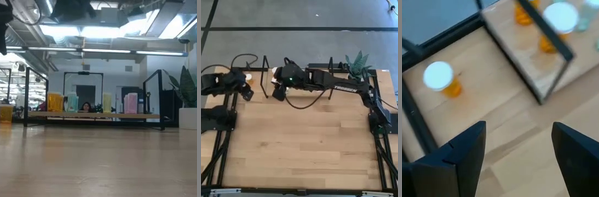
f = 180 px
> How far from the camera would you say the white cap near column 439, row 76 is?
a) 268 millimeters b) 475 millimeters
a
> You're trying to reach the white cap near column 439, row 76. Move left or right?
a) left b) right
a
